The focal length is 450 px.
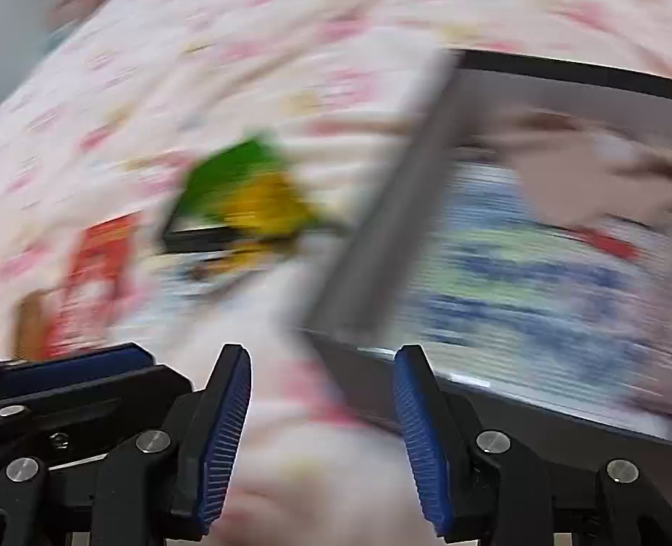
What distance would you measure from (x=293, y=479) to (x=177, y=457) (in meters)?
0.17

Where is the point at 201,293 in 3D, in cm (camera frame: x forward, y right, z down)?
(34.3, -10.4, 1.7)

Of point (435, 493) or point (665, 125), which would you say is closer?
point (435, 493)

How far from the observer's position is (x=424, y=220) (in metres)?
0.28

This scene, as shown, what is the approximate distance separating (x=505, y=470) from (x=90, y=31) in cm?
118.8

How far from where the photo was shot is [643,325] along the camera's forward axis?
201 mm

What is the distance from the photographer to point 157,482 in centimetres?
7.2

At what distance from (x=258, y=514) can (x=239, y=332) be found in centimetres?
12.9

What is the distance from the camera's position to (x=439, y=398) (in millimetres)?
98

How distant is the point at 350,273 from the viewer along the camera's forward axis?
8.32 inches

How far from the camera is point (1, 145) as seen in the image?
0.65m

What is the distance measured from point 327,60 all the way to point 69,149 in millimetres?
379

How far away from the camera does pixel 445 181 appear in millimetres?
297

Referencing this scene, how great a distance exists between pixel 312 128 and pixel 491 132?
6.82 inches

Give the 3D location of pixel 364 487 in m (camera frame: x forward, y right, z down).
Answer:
(0.223, 0.016, 0.115)

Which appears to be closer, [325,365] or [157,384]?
[157,384]

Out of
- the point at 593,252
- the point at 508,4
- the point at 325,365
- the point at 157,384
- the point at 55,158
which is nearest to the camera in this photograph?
the point at 157,384

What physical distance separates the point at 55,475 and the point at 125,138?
0.53 m

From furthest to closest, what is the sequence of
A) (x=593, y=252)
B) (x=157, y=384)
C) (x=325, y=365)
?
(x=593, y=252) → (x=325, y=365) → (x=157, y=384)

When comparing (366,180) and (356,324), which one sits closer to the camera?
(356,324)

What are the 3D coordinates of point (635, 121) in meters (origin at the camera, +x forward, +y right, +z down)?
(0.250, 0.208, -0.100)

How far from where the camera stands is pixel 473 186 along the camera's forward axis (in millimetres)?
292

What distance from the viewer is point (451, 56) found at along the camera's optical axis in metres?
0.28
